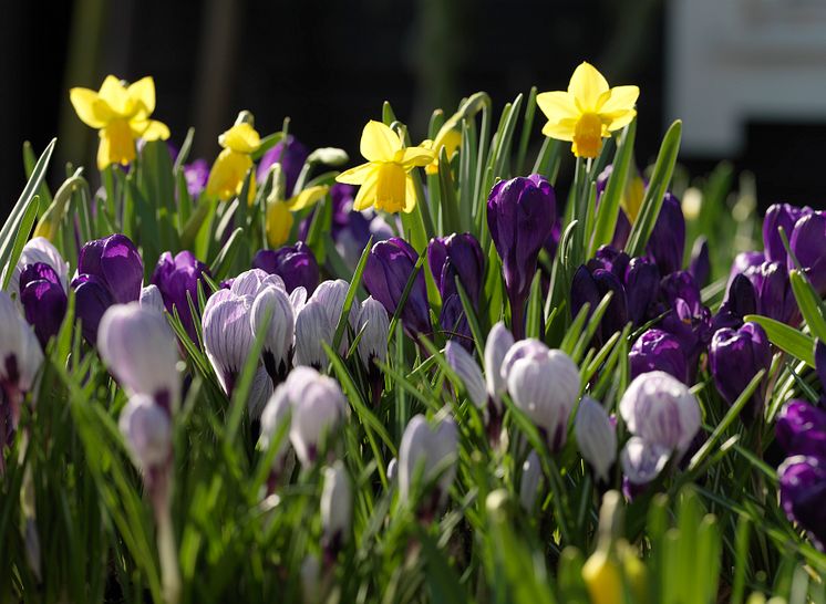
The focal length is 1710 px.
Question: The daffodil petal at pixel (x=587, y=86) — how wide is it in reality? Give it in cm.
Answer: 2.2 centimetres or so.

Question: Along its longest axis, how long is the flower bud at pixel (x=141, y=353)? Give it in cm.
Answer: Looks like 4.9 centimetres.

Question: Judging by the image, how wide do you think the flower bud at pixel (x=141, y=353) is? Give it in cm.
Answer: Looks like 2.9 centimetres.

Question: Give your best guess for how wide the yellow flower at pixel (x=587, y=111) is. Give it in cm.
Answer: Approximately 5.8 centimetres.

